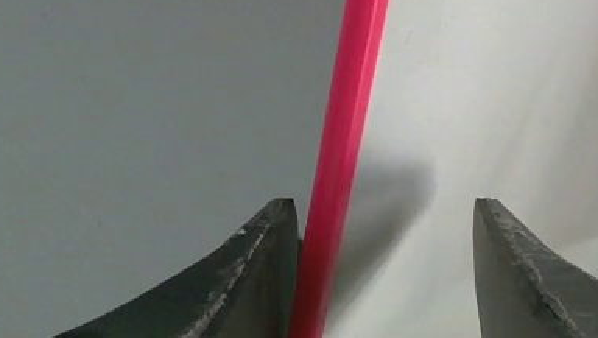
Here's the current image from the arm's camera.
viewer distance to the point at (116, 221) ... 0.304 meters.
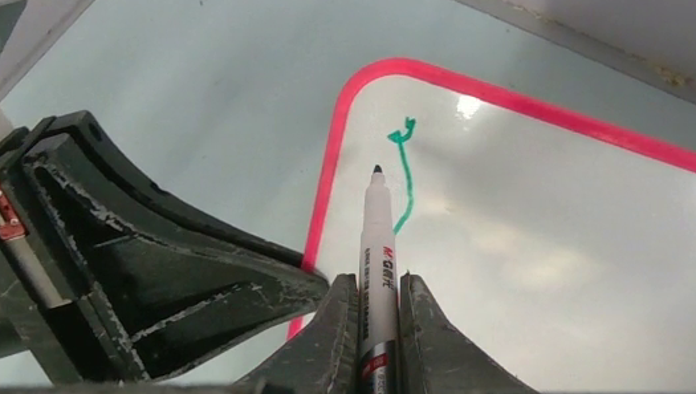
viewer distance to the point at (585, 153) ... 0.193 meters.
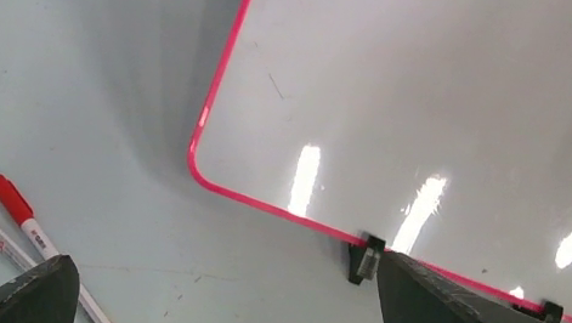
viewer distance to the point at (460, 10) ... 0.395 meters.
